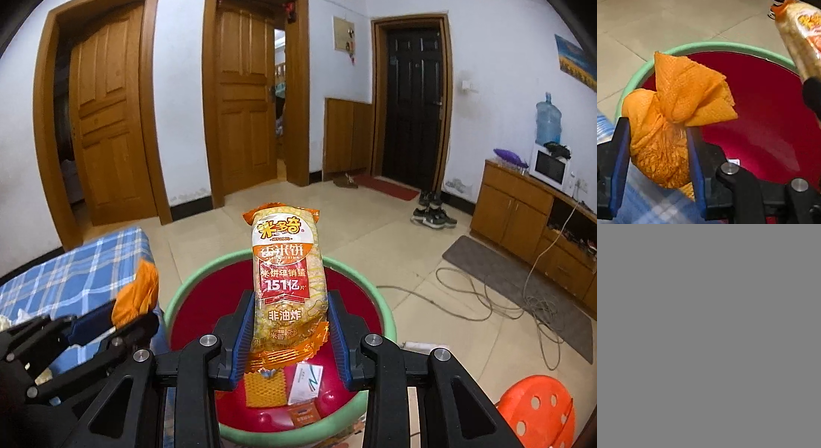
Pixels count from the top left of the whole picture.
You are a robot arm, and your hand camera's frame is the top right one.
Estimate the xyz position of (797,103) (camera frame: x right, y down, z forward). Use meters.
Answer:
(0.120, -0.006, 0.296)

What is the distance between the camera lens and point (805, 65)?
0.134 m

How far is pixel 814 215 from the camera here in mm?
66

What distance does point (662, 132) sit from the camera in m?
0.108

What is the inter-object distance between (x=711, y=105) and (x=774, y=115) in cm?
24.8

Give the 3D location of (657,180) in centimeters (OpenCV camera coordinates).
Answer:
(-2.4, 3.5, 11.0)

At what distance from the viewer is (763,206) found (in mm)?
67

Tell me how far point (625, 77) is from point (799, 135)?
3.004 feet

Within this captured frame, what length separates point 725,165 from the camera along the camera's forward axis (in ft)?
0.277

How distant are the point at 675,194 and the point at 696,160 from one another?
73 mm

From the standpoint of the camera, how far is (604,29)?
50.40 inches

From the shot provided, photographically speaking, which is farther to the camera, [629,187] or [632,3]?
[632,3]

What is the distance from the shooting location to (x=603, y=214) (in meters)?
0.065

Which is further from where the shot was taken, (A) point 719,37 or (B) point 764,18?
(B) point 764,18

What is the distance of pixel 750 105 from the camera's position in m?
0.349

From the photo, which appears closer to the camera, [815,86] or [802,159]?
[815,86]

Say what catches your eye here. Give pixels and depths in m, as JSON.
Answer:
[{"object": "crumpled orange napkin", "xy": [674, 117], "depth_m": 0.106}, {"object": "basin", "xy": [633, 80], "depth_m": 0.234}]
